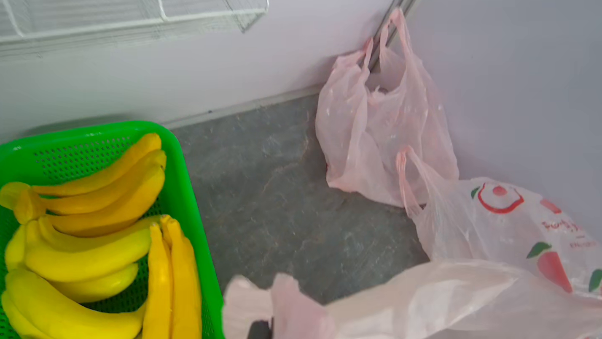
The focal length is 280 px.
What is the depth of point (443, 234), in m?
0.461
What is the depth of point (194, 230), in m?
0.375
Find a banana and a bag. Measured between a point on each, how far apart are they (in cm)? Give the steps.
Banana: pixel (83, 328), depth ≈ 30.3 cm
Bag: pixel (356, 143), depth ≈ 50.3 cm
Offset across the image ≈ 41.3 cm
Depth offset = 50.3 − 30.3 = 20.0 cm
Total distance = √(offset across the image² + depth offset²) = √(41.3² + 20.0²) = 45.9 cm
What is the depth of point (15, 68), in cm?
39.7
